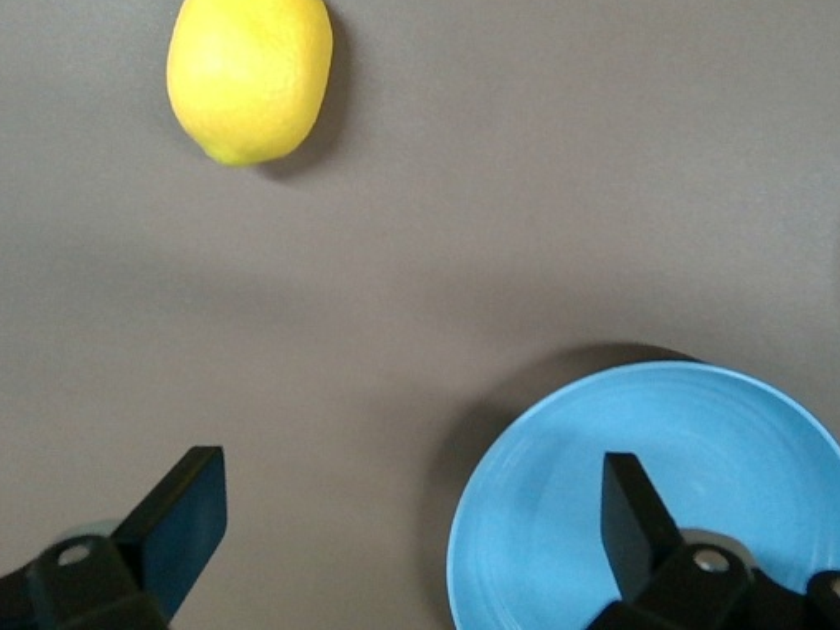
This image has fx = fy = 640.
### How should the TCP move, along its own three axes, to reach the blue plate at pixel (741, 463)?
0.149 m to the right, 0.059 m down, 0.140 m forward

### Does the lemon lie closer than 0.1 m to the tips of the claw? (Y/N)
N

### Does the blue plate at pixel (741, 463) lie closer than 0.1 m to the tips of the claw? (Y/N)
N

